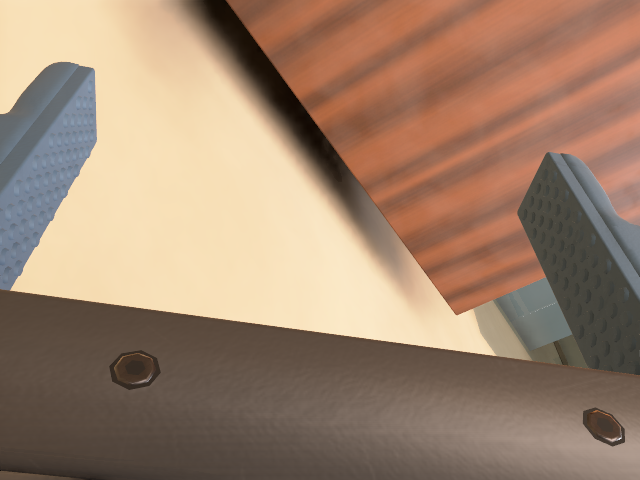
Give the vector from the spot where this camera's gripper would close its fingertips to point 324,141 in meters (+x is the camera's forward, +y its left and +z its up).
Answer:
(0.599, -0.005, 0.100)

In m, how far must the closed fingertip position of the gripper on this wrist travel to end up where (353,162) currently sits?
0.434

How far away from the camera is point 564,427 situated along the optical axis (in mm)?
65

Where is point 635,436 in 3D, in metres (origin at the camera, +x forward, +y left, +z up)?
(0.066, -0.035, -0.022)

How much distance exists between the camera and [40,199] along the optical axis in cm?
11.3

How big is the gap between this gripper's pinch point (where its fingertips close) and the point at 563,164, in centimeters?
5.9

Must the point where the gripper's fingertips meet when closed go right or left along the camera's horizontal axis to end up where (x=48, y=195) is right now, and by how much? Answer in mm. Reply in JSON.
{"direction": "left", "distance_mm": 54}

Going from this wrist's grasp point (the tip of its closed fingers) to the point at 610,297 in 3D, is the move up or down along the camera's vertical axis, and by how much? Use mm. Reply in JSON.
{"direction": "down", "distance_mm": 35}

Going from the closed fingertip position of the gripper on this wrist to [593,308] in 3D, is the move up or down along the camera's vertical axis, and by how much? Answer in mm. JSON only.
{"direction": "down", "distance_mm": 38}

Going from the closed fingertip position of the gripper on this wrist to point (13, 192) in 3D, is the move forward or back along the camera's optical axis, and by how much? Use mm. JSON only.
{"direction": "back", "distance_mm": 50}

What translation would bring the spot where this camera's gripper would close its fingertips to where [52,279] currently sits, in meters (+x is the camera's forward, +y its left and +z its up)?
(0.110, 0.117, -0.041)

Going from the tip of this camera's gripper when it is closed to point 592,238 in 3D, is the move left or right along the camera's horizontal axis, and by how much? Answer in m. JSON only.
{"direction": "right", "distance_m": 0.056}

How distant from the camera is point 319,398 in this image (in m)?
0.061

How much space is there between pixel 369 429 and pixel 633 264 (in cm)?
8.2

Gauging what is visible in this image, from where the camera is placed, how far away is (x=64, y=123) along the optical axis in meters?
0.121

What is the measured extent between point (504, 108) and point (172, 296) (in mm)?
363

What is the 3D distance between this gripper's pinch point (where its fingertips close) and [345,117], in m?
0.411

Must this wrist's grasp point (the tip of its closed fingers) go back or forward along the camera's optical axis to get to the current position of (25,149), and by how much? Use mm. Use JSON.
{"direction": "back", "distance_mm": 44}

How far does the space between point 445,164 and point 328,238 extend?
13.5 centimetres

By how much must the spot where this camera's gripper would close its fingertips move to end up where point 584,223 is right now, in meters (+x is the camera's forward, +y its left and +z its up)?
(-0.021, -0.056, -0.020)
